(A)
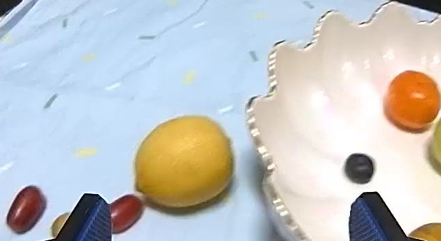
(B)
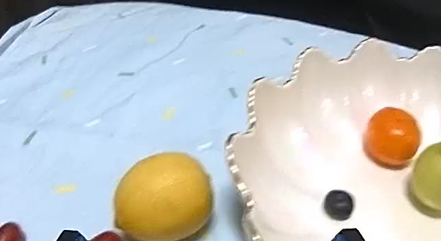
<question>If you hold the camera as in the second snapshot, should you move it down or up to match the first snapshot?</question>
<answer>down</answer>
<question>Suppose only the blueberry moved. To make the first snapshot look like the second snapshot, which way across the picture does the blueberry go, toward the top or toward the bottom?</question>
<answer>toward the bottom</answer>
